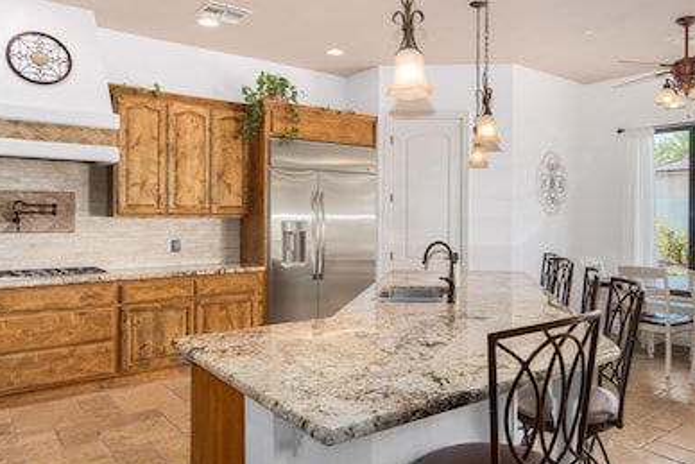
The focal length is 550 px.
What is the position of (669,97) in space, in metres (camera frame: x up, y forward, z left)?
(0.90, 3.43, -2.16)

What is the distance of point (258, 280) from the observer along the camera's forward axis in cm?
492

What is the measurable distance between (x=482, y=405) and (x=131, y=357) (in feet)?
10.7

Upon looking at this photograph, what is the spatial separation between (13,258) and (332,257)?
7.92ft

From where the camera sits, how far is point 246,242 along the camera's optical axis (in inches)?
208

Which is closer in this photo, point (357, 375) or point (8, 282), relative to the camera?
point (357, 375)

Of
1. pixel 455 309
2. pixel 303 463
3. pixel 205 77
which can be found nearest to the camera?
pixel 303 463

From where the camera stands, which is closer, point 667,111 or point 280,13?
point 280,13

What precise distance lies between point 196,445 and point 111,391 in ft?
8.74

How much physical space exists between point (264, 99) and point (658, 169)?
13.2 feet

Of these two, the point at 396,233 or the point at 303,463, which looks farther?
the point at 396,233

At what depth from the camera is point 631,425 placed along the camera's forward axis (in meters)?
3.25

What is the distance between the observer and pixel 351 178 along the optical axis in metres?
5.29

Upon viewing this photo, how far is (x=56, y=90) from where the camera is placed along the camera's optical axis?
4.18m

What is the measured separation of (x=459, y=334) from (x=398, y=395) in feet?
2.41

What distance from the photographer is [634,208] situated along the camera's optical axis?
539cm

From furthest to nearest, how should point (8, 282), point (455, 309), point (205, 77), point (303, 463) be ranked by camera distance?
point (205, 77)
point (8, 282)
point (455, 309)
point (303, 463)

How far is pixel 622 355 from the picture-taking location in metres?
1.97

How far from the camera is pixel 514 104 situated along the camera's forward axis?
5294mm

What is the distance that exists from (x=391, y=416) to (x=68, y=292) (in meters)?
3.55

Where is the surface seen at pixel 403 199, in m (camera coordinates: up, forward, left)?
(0.33, 5.49, -0.58)

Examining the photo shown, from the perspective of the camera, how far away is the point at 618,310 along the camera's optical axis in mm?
2205

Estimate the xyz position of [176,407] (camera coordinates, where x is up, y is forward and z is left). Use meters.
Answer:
(-1.16, 3.94, 1.11)
